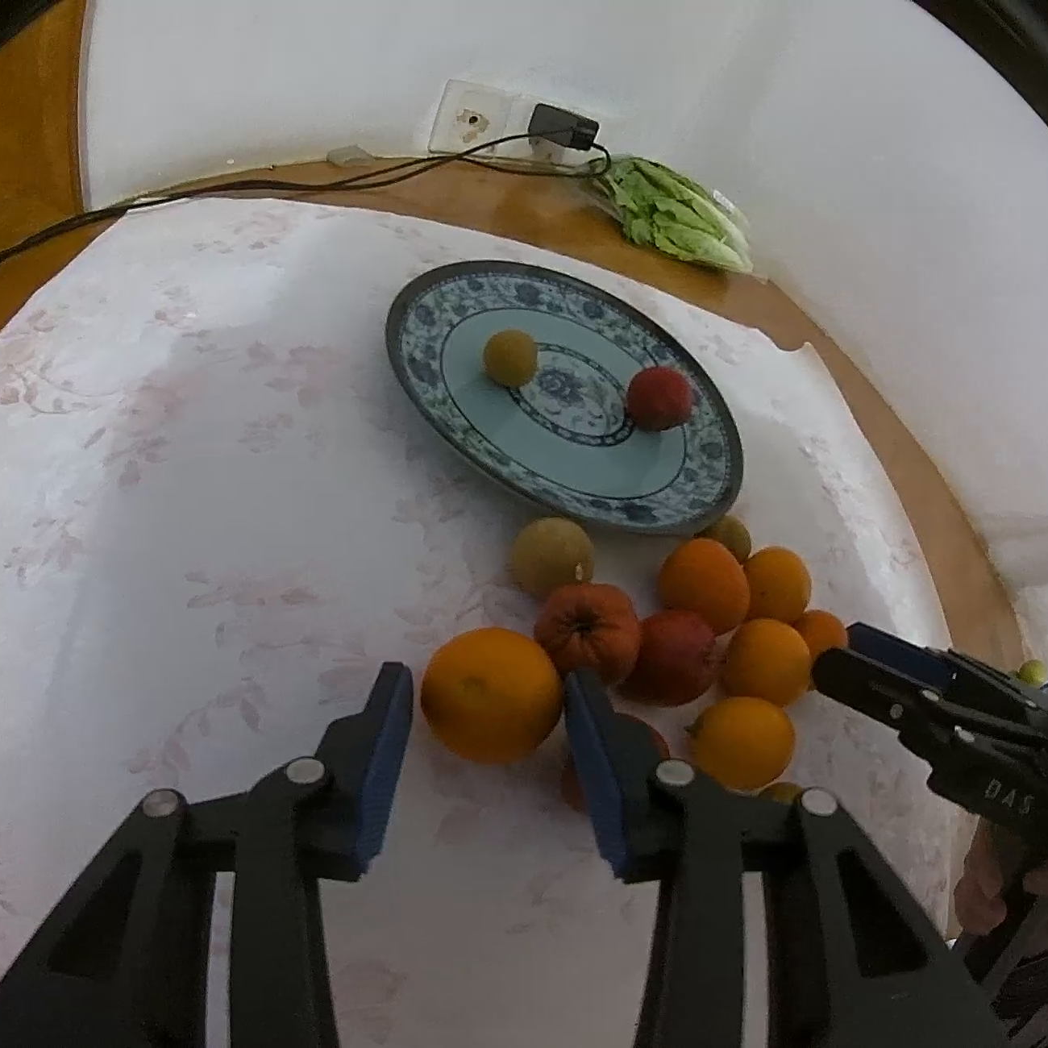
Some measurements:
First claim: the red apple near 660,397 is not nearer the camera than the bagged lettuce near 675,214. Second claim: the bagged lettuce near 675,214 is not nearer the camera than the red apple near 660,397. Which is accurate, the second claim or the first claim?

the second claim

If a portrait-mode effect kept the foreground crisp and blurred the background, which of the red apple near 660,397 or the bagged lettuce near 675,214 would end up sharper?

the red apple

Were the orange near 491,714 and the bagged lettuce near 675,214 swapped, would the camera then see the bagged lettuce near 675,214 to the left or right of the orange near 491,714?

left

If I tell a helper to swap the small brownish-green fruit near 509,355 with the bagged lettuce near 675,214, in which direction would they carry the bagged lettuce near 675,214 across the image, right or left?

left

If a sheet slid horizontally across the camera's lens and covered the orange near 491,714 before the red apple near 660,397, which side did it come in from, left or right?

left

